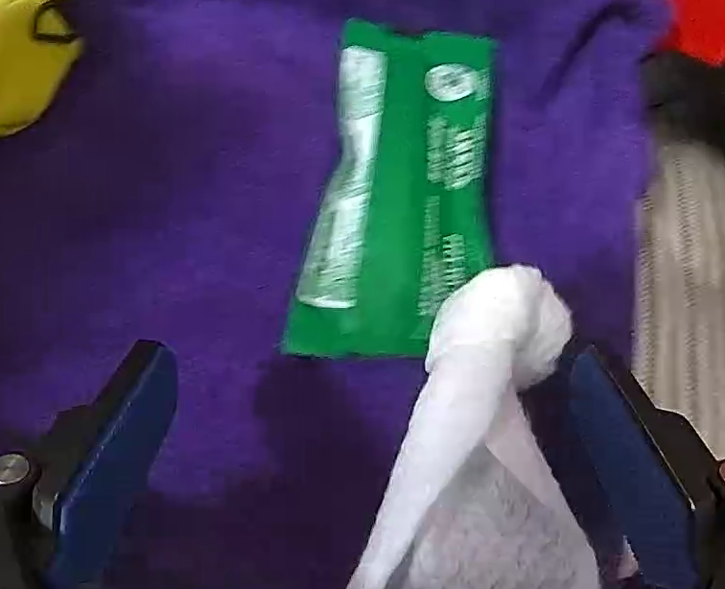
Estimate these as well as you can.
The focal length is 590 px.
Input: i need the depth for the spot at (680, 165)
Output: about 203mm
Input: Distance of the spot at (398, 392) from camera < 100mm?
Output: no
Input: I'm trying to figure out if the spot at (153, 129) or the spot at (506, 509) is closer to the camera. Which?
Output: the spot at (506, 509)
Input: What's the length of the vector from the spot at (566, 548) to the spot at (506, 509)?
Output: about 15mm
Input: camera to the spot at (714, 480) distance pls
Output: about 73mm
